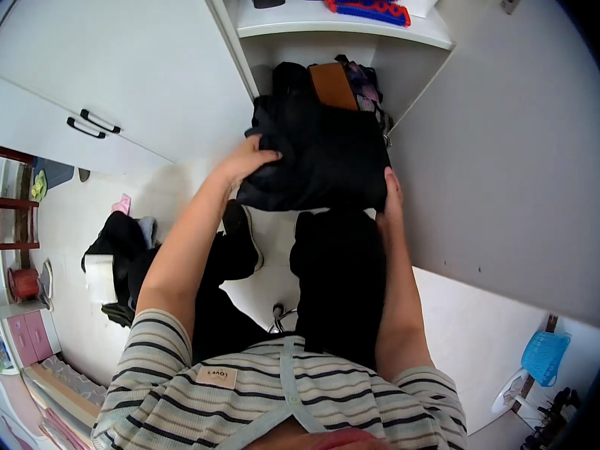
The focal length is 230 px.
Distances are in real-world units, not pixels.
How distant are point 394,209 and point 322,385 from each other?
1.078 feet

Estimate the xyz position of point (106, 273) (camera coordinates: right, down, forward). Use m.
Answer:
(-0.433, 0.114, 0.373)

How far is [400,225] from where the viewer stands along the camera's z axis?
40.8cm

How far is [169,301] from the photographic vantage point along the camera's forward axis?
25.7cm

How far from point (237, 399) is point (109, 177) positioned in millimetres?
1064

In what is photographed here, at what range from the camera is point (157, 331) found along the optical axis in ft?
0.672

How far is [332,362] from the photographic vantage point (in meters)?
0.239

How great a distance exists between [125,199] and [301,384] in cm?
97.0

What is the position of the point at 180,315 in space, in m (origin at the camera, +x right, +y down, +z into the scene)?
(-0.159, 0.126, 0.264)

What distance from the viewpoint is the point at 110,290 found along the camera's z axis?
376 mm

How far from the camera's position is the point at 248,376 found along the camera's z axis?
0.687 ft

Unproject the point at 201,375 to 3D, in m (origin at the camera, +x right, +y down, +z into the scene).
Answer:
(-0.099, 0.162, 0.188)

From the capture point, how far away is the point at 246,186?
373 mm

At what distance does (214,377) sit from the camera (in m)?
0.191

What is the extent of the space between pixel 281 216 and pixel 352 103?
70.0 centimetres

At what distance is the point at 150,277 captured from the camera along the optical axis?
264 mm
